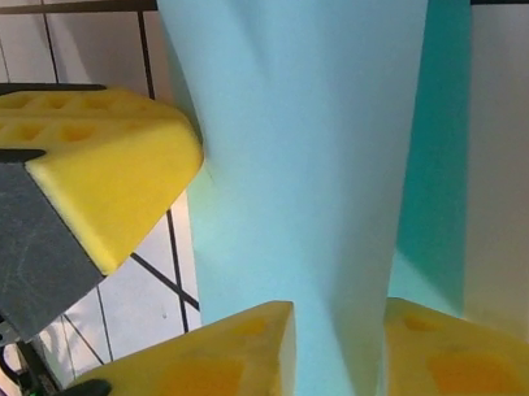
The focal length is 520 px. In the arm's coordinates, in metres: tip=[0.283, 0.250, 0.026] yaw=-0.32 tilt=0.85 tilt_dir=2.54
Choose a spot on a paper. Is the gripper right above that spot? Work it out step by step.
Paper: pixel (296, 14)
Where the gripper would land: (376, 300)
Error right in the picture ≈ -0.018 m
Error up in the picture ≈ 0.054 m
Picture right, in the arm's axes = (cos(yaw), sin(yaw)) = (cos(-0.32), sin(-0.32)) = (0.949, -0.315)
Picture up, in the arm's axes = (-sin(yaw), cos(yaw)) = (0.315, 0.949)
Move = error right × picture right + error up × picture up = -0.018 × (0.949, -0.315) + 0.054 × (0.315, 0.949) = (0.000, 0.057) m
Goal = tip + move = (0.283, 0.250) + (0.000, 0.057) = (0.283, 0.307) m
Length of the move = √(0.000² + 0.057²) = 0.057 m
Lined up (within 0.02 m)? 0.057 ≥ 0.02, so no
